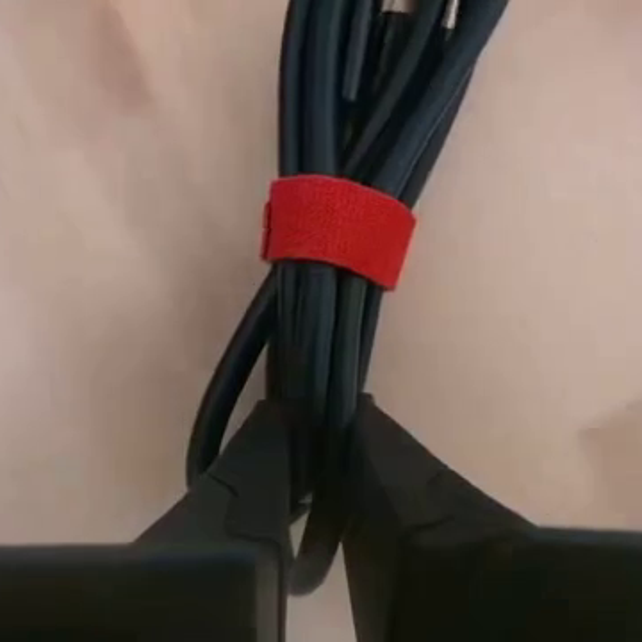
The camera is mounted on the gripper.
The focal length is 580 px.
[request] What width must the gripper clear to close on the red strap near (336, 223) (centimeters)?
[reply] That'd be about 1.3 cm.
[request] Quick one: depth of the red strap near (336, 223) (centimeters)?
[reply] I'd say 8.8 cm.
